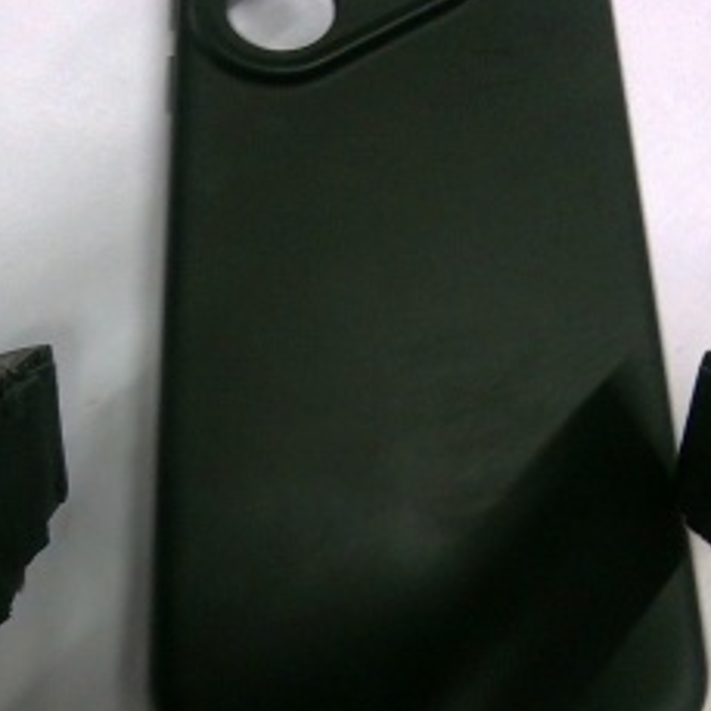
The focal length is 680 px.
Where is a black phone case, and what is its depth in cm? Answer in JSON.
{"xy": [423, 566], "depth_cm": 9.6}
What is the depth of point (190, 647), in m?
0.094
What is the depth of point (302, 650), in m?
0.093
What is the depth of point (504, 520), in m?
0.098
